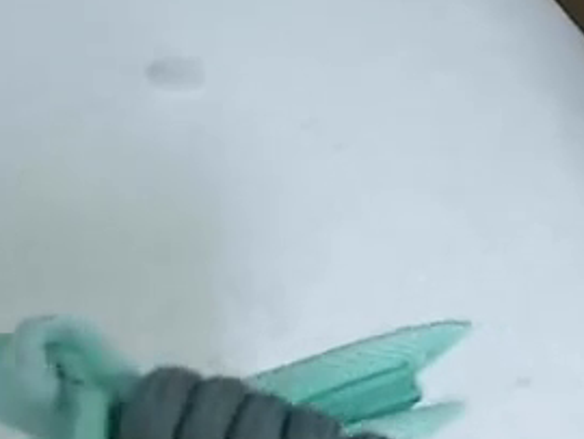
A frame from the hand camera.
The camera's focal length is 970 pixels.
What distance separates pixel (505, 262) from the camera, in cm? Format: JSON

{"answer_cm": 42.6}

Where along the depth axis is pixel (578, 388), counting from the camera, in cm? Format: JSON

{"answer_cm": 40.0}

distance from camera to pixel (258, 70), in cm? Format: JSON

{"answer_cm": 45.3}

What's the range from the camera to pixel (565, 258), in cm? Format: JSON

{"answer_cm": 43.5}

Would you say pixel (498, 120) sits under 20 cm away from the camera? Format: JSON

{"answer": false}

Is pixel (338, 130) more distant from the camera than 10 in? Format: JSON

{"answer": true}

